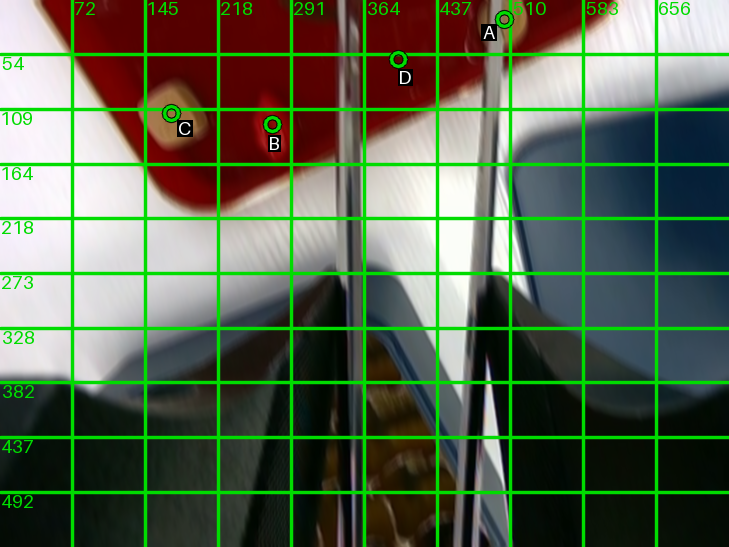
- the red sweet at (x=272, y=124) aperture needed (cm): 2.4
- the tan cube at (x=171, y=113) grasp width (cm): 2.7
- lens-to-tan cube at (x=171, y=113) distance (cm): 25.9
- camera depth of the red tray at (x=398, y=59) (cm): 26.0
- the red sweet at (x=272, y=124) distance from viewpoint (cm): 25.9
